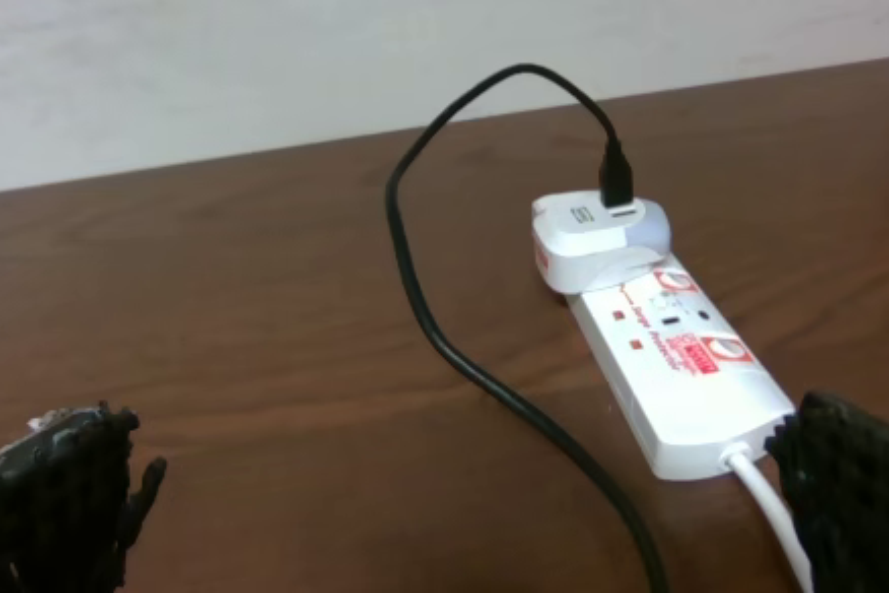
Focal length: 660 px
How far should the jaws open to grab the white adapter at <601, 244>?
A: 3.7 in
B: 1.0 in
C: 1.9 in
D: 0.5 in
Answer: C
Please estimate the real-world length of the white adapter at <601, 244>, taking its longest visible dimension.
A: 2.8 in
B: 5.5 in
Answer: A
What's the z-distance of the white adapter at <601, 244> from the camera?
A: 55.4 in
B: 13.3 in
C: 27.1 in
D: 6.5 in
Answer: B
